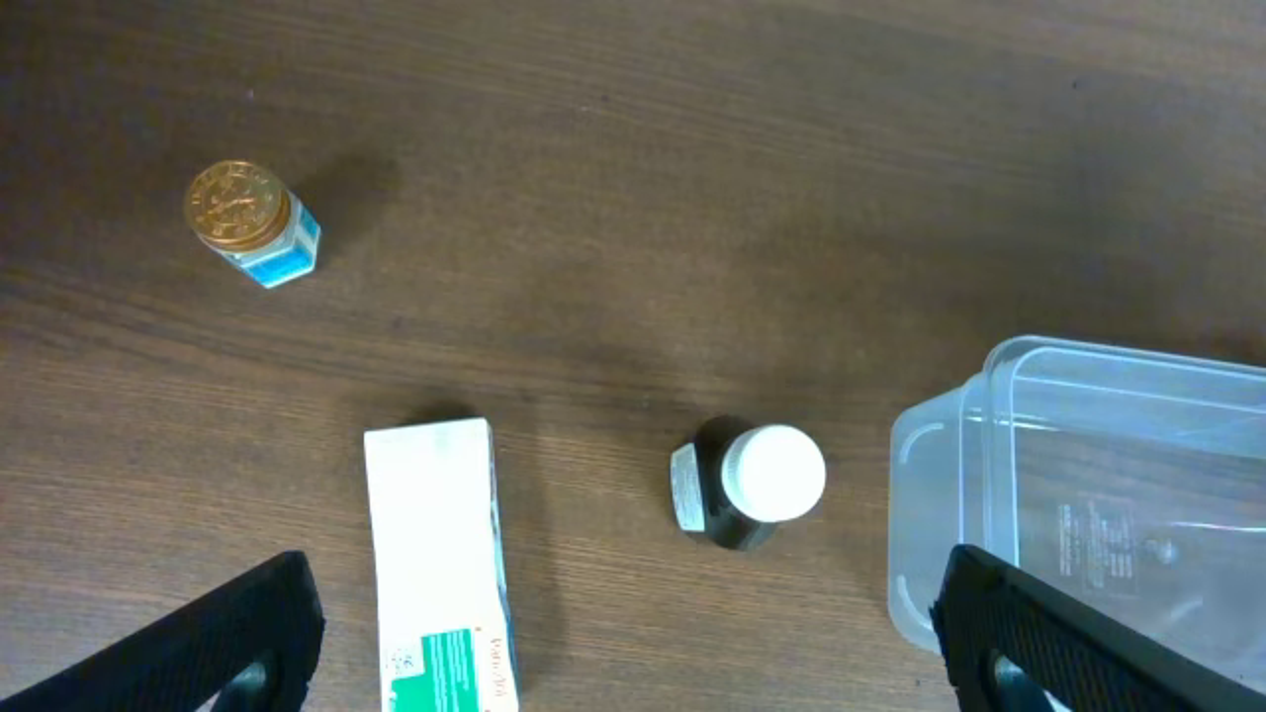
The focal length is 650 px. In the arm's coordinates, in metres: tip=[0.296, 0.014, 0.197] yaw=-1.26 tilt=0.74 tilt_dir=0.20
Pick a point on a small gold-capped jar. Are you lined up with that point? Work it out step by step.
Small gold-capped jar: pixel (248, 216)
Going straight down, the gripper lands at: (584, 555)
Offset right in the picture ≈ -0.147 m
Offset up in the picture ≈ 0.134 m
Picture right, in the arm's axes = (cos(yaw), sin(yaw)) = (cos(-1.26), sin(-1.26)) = (0.306, -0.952)
Picture up, in the arm's axes = (-sin(yaw), cos(yaw)) = (0.952, 0.306)
Move = offset right * picture right + offset up * picture up = -0.147 * (0.306, -0.952) + 0.134 * (0.952, 0.306) = (0.083, 0.181) m
Goal = tip + move = (0.296, 0.014) + (0.083, 0.181) = (0.379, 0.195) m
Distance to move = sqrt(0.083^2 + 0.181^2) = 0.199 m
Lined up (within 0.02 m)? 0.199 >= 0.02, so no
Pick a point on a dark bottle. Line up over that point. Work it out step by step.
Dark bottle: pixel (748, 471)
Going straight down, the gripper lands at: (584, 555)
Offset right in the picture ≈ 0.047 m
Offset up in the picture ≈ 0.028 m
Picture right, in the arm's axes = (cos(yaw), sin(yaw)) = (cos(-1.26), sin(-1.26)) = (0.306, -0.952)
Picture up, in the arm's axes = (-sin(yaw), cos(yaw)) = (0.952, 0.306)
Move = offset right * picture right + offset up * picture up = 0.047 * (0.306, -0.952) + 0.028 * (0.952, 0.306) = (0.041, -0.036) m
Goal = tip + move = (0.296, 0.014) + (0.041, -0.036) = (0.337, -0.022) m
Distance to move = sqrt(0.041^2 + (-0.036)^2) = 0.055 m
Lined up before moving (within 0.02 m)? 0.055 >= 0.02, so no
